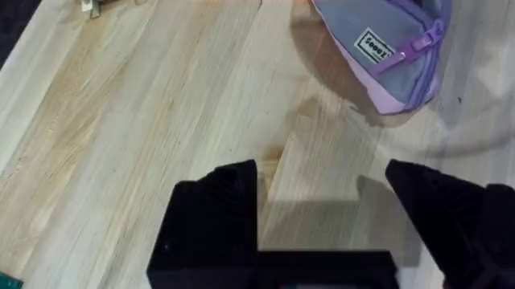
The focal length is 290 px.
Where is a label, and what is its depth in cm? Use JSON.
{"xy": [374, 48], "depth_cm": 27.8}
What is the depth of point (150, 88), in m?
0.36
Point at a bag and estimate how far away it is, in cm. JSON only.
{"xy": [387, 32], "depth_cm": 26.2}
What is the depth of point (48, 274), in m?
0.32
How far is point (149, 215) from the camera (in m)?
0.32
